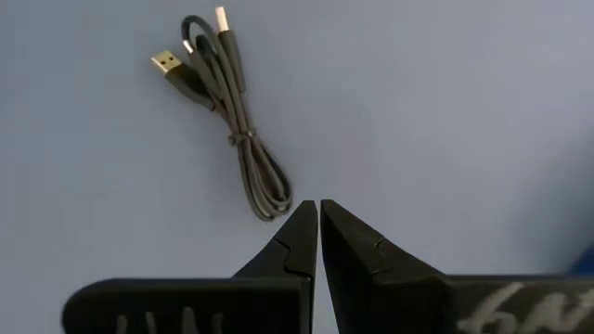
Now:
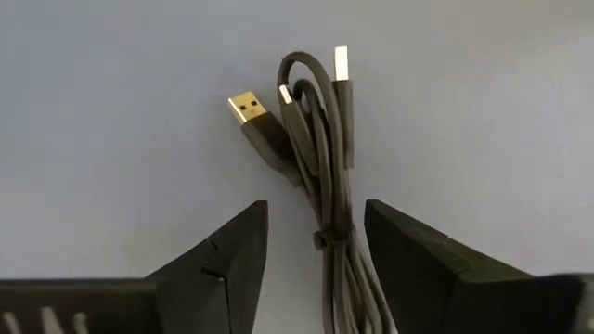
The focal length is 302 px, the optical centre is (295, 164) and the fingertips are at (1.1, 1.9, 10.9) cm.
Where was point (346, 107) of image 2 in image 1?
[230, 49]
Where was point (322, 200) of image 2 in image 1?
[229, 114]
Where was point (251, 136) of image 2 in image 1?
[173, 81]
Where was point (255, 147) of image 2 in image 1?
[178, 88]
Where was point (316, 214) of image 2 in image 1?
[228, 125]
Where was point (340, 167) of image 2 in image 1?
[234, 89]
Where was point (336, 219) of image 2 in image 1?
[240, 125]
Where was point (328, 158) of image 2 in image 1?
[225, 85]
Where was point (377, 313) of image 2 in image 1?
[278, 180]
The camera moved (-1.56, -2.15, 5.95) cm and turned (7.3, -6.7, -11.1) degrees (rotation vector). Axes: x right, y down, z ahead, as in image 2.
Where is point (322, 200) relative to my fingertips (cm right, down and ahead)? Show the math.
Match in image 1: (229, 114)
Lens distortion: small
Without the rotation = (229, 114) rotated by (-7.3, 6.7, 11.1) degrees = (273, 145)
Disparity in y = 145 - 200 = -55 px
Pixels from centre = 145 - 164 = -19 px
Depth = (focal length * move down - pixels from centre * move ahead) / disparity = (302 * (-2.15) - (-19) * 5.95) / (-55) = (-649.3 - (-113.05)) / (-55) = -536.25 / (-55) = 9.8 cm
Right of the camera = (x - centre x) * depth / focal length = (322 - 295) * 9.8 / 302 = 0.9 cm
Down from the camera = (y - centre y) * depth / focal length = (200 - 164) * 9.8 / 302 = 1.2 cm
Offset = (right, down, depth) - fingertips = (0.9, 1.2, 9.8) - (1.1, 1.9, 10.9) = (-0.2, -0.7, -1.1) cm
Would closing now pinch that exact spot? maybe
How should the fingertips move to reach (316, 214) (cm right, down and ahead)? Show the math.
Match in image 1: (228, 125)
Lens distortion: small
Without the rotation = (228, 125) rotated by (-7.3, 6.7, 11.1) degrees = (269, 155)
Disparity in y = 155 - 214 = -59 px
Pixels from centre = 155 - 164 = -9 px
Depth = (focal length * move down - pixels from centre * move ahead) / disparity = (302 * (-2.15) - (-9) * 5.95) / (-59) = (-649.3 - (-53.55)) / (-59) = -595.75 / (-59) = 10.1 cm
Right of the camera = (x - centre x) * depth / focal length = (316 - 295) * 10.1 / 302 = 0.7 cm
Down from the camera = (y - centre y) * depth / focal length = (214 - 164) * 10.1 / 302 = 1.7 cm
Offset = (right, down, depth) - fingertips = (0.7, 1.7, 10.1) - (1.1, 1.9, 10.9) = (-0.4, -0.2, -0.8) cm
Would closing now pinch that exact spot? yes
